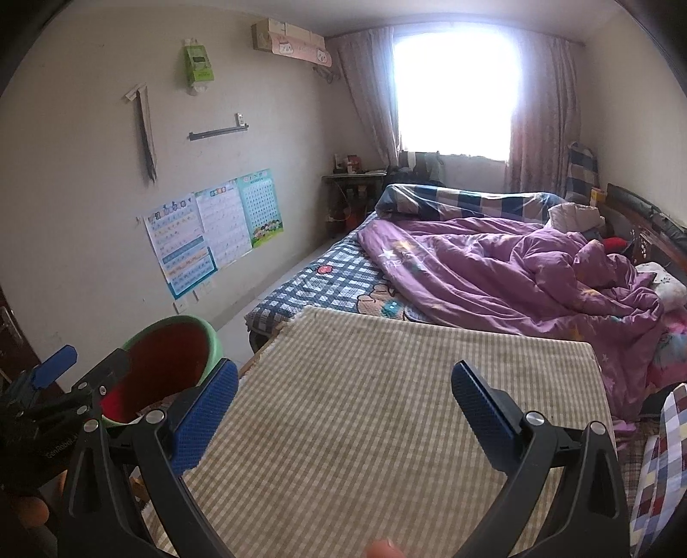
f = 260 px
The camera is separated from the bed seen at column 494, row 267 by 97.5 cm.
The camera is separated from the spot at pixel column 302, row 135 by 221.1 cm.
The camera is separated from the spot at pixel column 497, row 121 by 188.5 cm.
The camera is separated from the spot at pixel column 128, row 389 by 32.6 cm.
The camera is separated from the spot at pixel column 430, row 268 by 113.4 cm.
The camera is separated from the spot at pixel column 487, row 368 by 31.2 cm.
